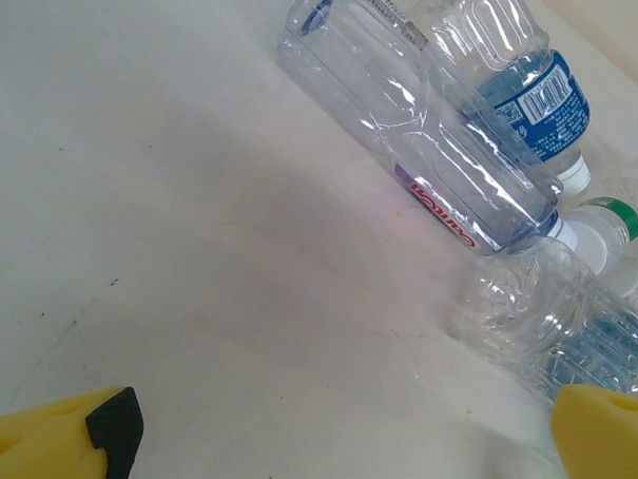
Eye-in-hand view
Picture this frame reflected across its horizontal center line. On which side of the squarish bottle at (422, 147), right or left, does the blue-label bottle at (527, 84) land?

right

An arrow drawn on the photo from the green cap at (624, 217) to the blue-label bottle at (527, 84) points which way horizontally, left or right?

left

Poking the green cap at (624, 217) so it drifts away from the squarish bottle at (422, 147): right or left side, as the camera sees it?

left

